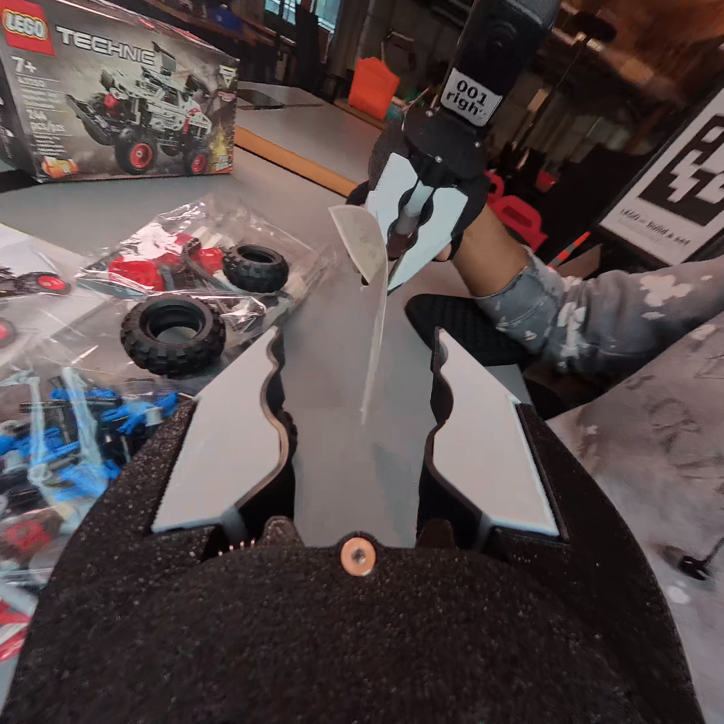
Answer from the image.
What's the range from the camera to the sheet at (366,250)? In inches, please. approximately 6.4 inches
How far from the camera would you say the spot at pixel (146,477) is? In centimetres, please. approximately 6.9 centimetres
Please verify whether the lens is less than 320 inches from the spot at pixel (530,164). yes
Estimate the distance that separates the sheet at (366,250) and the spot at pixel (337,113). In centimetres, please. approximately 152.8 centimetres
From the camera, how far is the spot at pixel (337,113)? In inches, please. approximately 51.4 inches
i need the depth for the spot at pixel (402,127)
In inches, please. approximately 8.9 inches
